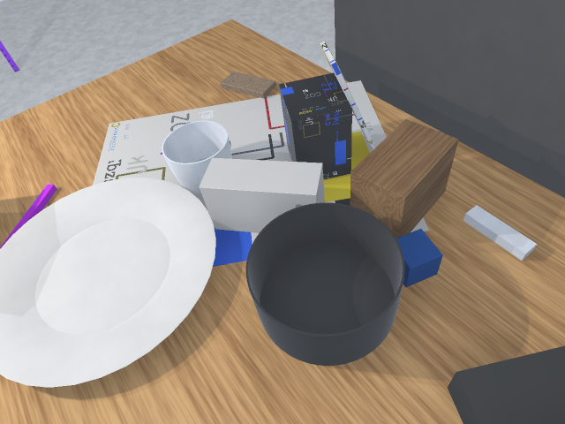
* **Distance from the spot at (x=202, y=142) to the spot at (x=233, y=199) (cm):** 14.0 cm
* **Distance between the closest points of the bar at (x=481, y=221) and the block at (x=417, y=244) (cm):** 6.1 cm
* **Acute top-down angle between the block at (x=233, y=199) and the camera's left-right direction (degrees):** 11 degrees
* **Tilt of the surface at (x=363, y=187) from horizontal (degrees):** 90 degrees
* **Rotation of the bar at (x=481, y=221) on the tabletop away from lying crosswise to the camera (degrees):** 54 degrees
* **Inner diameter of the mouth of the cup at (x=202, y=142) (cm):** 7.2 cm
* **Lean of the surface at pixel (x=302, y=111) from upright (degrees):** 90 degrees
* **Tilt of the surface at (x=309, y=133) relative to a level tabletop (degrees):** 90 degrees
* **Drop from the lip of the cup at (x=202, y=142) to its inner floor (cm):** 5.1 cm
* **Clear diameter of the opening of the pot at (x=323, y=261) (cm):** 12.4 cm
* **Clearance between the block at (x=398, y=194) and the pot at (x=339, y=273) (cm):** 2.2 cm
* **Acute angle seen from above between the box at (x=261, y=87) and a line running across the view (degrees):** 31 degrees
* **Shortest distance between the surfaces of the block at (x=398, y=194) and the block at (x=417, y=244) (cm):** 0.8 cm
